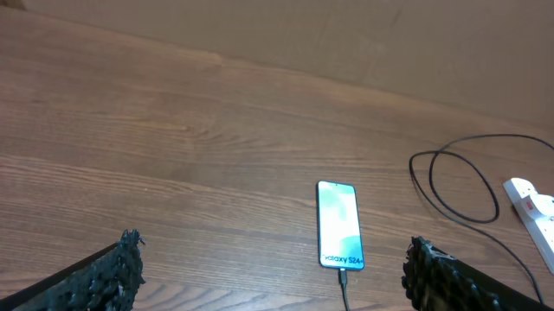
[INFO] the phone major axis length (centimeters): 15.3
